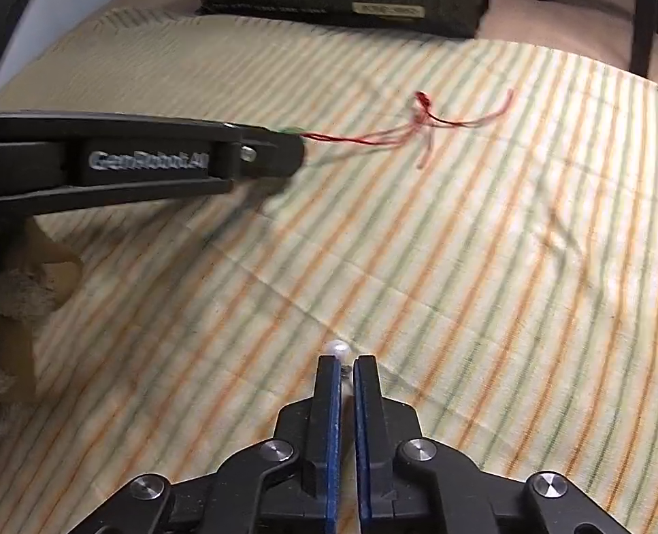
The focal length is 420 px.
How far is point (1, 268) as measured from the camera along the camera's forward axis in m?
0.089

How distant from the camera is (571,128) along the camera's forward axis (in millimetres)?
174

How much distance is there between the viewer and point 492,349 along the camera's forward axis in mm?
128

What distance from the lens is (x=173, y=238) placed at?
174 mm

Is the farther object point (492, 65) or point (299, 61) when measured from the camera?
point (299, 61)

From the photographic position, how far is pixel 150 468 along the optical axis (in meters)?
0.125

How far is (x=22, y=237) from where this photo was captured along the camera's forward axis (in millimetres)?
95

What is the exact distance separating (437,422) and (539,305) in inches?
2.15

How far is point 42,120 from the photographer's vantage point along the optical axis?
0.059 m

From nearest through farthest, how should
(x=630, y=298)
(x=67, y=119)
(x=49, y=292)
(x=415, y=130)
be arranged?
(x=67, y=119) → (x=49, y=292) → (x=630, y=298) → (x=415, y=130)

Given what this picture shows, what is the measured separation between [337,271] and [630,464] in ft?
0.409

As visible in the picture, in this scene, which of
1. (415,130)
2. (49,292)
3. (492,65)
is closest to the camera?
(49,292)

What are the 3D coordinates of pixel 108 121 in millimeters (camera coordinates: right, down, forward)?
(-43, -28, 69)

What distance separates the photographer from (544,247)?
0.473 feet

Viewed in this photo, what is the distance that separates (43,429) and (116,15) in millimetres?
402

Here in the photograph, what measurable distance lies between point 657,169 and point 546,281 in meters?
0.098

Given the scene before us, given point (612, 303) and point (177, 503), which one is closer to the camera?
point (177, 503)

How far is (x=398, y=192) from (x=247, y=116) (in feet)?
0.318

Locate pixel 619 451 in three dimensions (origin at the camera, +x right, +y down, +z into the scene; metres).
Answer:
(0.092, 0.060, 0.101)

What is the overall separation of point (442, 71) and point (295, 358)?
172 mm

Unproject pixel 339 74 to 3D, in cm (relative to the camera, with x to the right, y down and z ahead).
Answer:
(0.5, -10.8, 21.8)

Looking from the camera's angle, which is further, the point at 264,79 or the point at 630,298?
the point at 264,79

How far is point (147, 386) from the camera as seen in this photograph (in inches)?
5.55
